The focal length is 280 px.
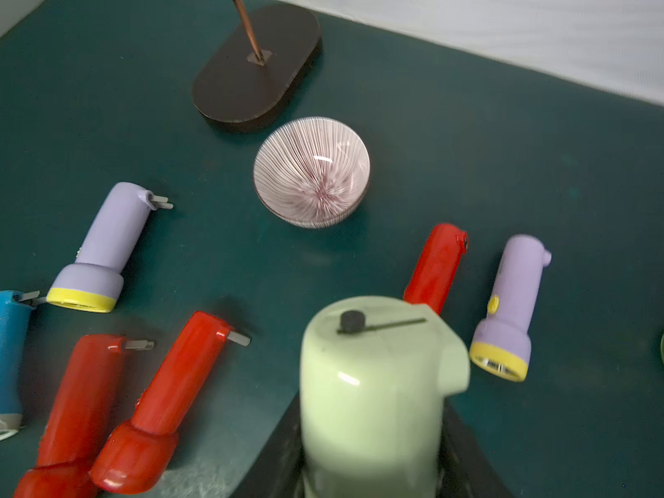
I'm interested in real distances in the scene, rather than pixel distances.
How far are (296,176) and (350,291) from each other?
133 mm

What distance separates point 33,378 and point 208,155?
0.860 feet

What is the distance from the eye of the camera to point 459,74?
0.38 meters

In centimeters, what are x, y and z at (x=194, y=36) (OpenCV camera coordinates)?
(-21.0, -30.7, 45.5)

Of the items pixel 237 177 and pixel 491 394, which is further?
pixel 237 177

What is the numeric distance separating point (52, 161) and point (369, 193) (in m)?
0.40

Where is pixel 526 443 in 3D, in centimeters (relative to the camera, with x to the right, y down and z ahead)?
(16.9, 15.7, 22.6)

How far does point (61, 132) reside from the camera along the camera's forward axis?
15.91 inches

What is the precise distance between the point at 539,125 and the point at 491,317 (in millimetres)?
267

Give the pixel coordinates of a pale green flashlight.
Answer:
[379, 378]

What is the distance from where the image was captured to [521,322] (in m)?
0.22

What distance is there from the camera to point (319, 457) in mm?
71

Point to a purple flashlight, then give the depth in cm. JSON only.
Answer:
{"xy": [510, 301], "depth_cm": 23.4}

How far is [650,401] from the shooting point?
0.731 ft

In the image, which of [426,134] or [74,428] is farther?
[426,134]

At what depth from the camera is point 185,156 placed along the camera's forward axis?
373mm

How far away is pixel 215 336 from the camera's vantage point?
25.9 cm

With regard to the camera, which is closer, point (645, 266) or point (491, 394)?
point (491, 394)

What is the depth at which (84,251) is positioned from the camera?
0.956 ft
